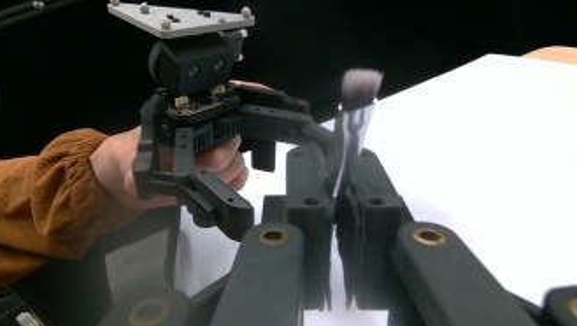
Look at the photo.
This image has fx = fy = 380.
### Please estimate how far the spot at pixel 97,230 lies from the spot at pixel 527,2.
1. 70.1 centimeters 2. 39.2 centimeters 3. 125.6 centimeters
3. 125.6 centimeters

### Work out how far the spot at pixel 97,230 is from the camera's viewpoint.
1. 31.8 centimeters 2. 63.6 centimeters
1. 31.8 centimeters

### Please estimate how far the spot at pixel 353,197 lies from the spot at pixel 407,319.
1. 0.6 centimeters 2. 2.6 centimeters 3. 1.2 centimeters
2. 2.6 centimeters

